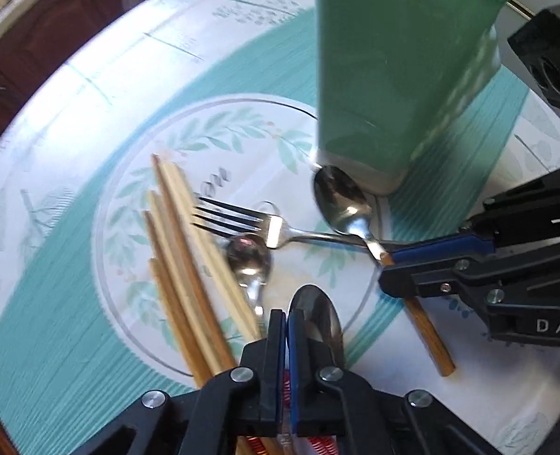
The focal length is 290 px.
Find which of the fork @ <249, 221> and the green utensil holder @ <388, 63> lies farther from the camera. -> the fork
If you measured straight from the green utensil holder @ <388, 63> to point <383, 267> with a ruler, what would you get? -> 9.7 cm
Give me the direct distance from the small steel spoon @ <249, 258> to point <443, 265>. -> 10.2 cm
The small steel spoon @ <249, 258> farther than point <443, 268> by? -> 5.0 cm
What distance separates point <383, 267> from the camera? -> 13.9 cm
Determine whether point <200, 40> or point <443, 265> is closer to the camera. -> point <443, 265>
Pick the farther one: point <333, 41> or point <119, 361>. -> point <119, 361>
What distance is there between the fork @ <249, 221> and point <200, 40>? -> 20.5 cm
